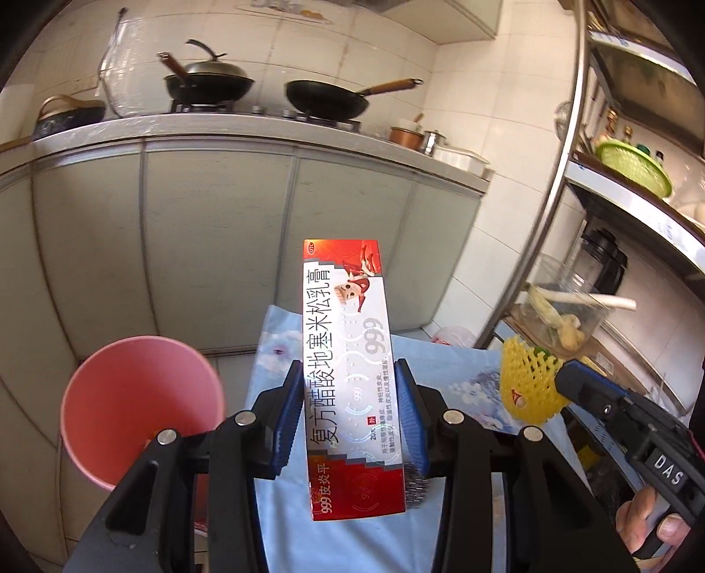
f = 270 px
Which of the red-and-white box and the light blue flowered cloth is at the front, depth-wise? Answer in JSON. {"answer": "red-and-white box"}
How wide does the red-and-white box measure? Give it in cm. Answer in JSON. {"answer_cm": 3.7}
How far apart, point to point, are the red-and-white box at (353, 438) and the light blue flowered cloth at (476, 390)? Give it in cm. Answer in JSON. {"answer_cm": 35.7}
